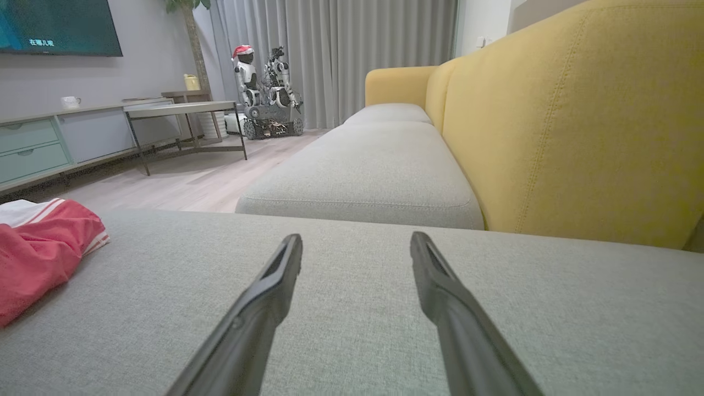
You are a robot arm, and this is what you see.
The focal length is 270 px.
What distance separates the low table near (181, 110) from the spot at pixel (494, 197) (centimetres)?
206.0
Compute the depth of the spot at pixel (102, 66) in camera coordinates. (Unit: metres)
2.125
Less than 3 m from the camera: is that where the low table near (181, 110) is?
Yes
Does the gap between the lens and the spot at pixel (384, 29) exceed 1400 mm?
Yes
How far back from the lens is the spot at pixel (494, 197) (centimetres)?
54.8
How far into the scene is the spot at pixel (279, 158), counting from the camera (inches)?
90.7
